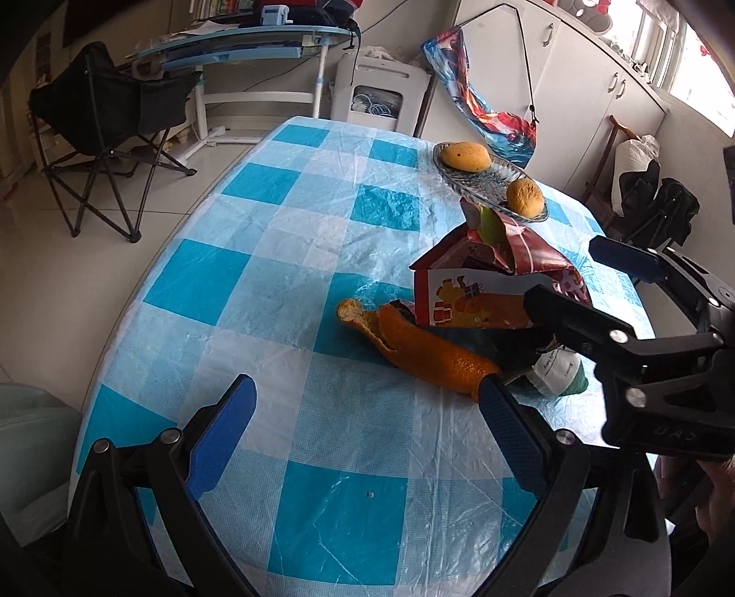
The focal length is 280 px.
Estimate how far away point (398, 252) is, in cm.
19.2
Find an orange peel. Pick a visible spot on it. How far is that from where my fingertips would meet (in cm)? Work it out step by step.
Where the fingertips would meet: at (365, 372), depth ~ 13.1 cm
Orange peel: at (419, 353), depth ~ 12.9 cm
Ahead = object depth - fingertip depth = 12.9 - 13.1 = -0.2 cm
Right of the fingertips ~ 2.5 cm
Down from the fingertips ~ -0.9 cm
Straight-line distance = sqrt(ahead**2 + right**2 + down**2) = sqrt((-0.2)**2 + 2.5**2 + (-0.9)**2) = 2.7 cm
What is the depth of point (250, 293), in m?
0.150
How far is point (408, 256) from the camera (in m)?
0.191
